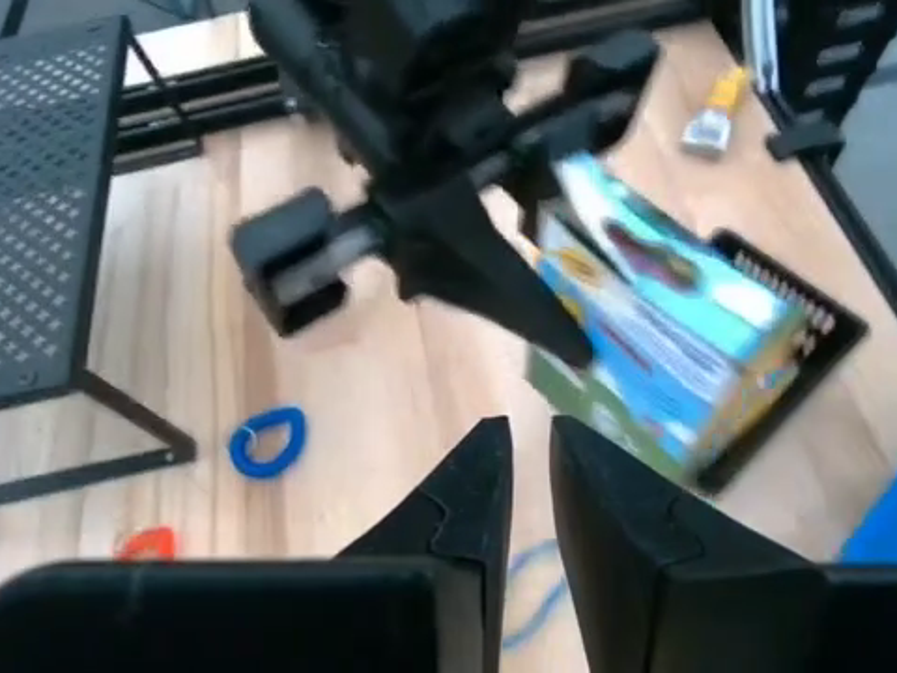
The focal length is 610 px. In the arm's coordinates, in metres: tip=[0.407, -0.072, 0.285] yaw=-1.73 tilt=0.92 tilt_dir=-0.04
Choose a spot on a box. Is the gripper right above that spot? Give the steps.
Box: at (694, 329)
Going straight down, the gripper lands at: (575, 636)
Gap right in the image ≈ 0.041 m
Gap up in the image ≈ 0.044 m
Image right, in the arm's axes = (cos(yaw), sin(yaw)) = (cos(-1.73), sin(-1.73)) = (-0.159, -0.987)
Image up, in the arm's axes = (-sin(yaw), cos(yaw)) = (0.987, -0.159)
Move = gap right · image right + gap up · image up = 0.041 · (-0.159, -0.987) + 0.044 · (0.987, -0.159) = (0.037, -0.047) m
New position = tip + move = (0.407, -0.072) + (0.037, -0.047) = (0.444, -0.119) m
Distance to move = √(0.037² + (-0.047)²) = 0.060 m
Lined up (within 0.02 m)? 0.060 ≥ 0.02, so no
